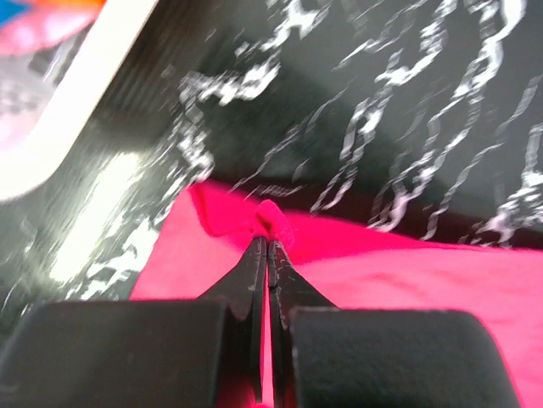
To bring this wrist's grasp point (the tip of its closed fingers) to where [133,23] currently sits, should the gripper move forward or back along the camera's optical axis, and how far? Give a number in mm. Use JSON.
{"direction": "back", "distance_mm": 30}

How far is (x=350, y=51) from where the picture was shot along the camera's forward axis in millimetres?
238

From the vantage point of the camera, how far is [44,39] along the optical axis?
19.2 centimetres

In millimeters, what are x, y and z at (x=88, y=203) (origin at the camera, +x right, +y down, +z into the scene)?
(-130, -2, 231)

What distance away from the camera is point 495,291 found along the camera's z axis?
30.8 centimetres

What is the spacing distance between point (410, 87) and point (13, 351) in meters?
0.276

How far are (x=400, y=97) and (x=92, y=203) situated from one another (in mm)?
241

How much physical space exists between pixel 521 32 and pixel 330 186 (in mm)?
192

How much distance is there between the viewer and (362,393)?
0.029 m

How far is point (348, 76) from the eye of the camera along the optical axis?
24.2 centimetres

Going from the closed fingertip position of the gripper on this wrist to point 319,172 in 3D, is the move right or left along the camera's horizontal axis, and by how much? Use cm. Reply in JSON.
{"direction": "right", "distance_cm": 3.8}

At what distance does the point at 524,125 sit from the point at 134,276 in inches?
13.39

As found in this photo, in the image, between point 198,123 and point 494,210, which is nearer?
point 198,123

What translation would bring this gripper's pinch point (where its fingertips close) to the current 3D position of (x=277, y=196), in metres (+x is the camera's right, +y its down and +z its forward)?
(0.006, -0.027, 0.104)

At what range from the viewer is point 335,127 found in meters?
0.248

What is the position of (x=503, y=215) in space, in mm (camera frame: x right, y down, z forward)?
(206, 7, 292)

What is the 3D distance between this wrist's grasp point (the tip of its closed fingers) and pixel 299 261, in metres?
0.100

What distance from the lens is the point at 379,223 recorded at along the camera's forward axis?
0.273 m

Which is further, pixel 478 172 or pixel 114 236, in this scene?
pixel 478 172

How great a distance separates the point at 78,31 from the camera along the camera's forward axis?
0.200 metres

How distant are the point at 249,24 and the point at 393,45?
0.106 meters

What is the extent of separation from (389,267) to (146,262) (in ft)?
0.643

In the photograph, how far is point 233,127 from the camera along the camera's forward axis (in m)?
0.236

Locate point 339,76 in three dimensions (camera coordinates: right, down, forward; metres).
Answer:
(0.049, -0.095, 0.240)
